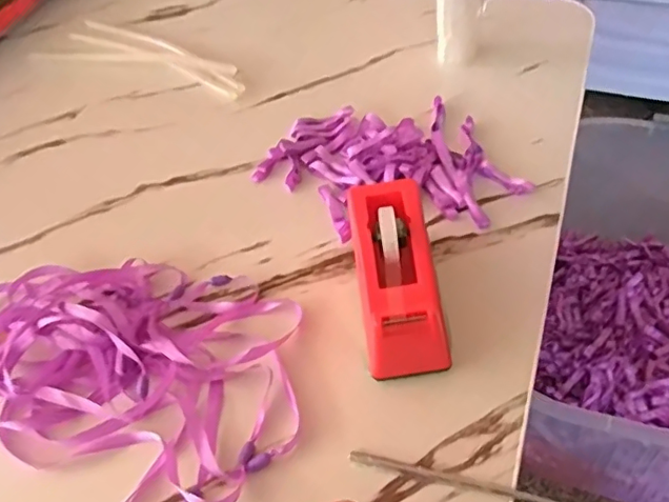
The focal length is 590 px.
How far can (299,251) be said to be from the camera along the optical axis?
55.1 centimetres

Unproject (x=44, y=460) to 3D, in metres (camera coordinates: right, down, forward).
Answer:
(-0.209, 0.153, 0.445)

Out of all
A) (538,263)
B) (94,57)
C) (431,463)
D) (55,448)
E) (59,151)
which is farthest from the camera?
(94,57)

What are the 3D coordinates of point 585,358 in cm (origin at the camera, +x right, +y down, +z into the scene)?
(31.5, 13.4, 70.6)

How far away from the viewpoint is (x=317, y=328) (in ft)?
1.595

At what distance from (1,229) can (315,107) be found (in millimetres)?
352

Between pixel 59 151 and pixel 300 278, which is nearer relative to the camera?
pixel 300 278

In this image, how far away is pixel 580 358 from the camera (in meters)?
0.710

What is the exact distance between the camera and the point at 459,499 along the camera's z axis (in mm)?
370

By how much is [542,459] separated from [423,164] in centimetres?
38.4

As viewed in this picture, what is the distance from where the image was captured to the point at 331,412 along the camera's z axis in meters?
0.428

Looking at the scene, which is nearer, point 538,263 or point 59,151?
point 538,263

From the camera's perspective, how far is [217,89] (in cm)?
75.2

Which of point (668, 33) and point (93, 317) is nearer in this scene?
point (93, 317)

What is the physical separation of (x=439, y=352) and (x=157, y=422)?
0.712 feet

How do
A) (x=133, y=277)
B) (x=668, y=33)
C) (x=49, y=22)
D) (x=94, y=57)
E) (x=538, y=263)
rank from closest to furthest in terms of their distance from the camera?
(x=538, y=263) < (x=133, y=277) < (x=94, y=57) < (x=49, y=22) < (x=668, y=33)

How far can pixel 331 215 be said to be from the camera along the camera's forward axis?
56.8 centimetres

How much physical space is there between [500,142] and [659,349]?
0.357 meters

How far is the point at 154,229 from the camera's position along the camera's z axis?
614 mm

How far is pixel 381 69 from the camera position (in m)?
0.736

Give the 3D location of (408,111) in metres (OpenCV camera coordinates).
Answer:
(0.087, -0.159, 0.695)

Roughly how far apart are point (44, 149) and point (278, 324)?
1.316 feet

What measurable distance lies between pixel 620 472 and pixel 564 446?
6.8 cm
